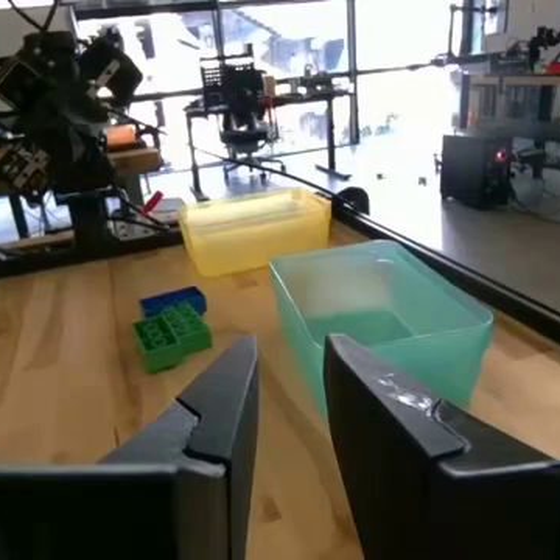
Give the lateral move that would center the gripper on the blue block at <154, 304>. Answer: Should be 11.5 centimeters left.
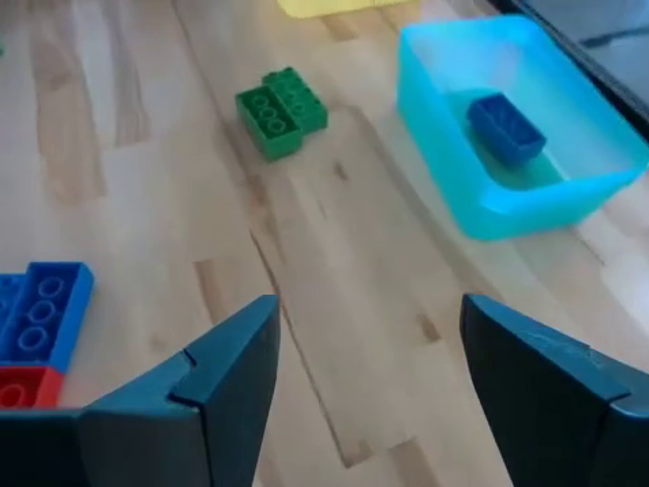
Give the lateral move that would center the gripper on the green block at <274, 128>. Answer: Should be 6.3 centimeters left.
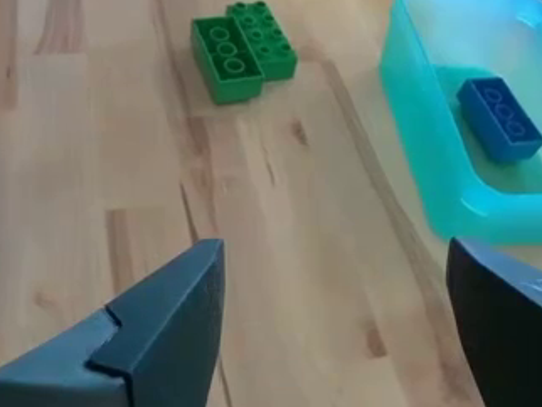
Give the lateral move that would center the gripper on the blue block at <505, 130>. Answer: Should be 13.1 centimeters right.
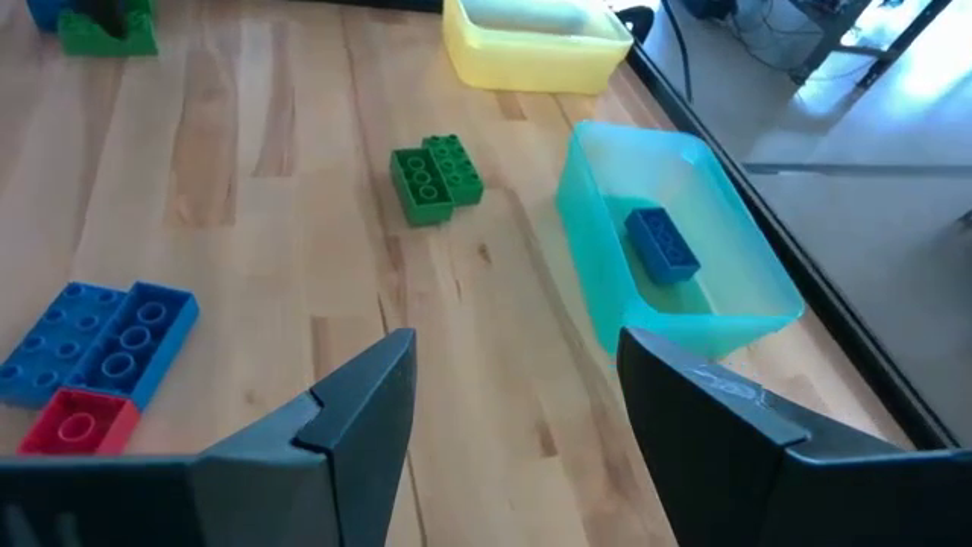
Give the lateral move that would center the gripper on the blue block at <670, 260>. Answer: Should be 13.3 centimeters right.
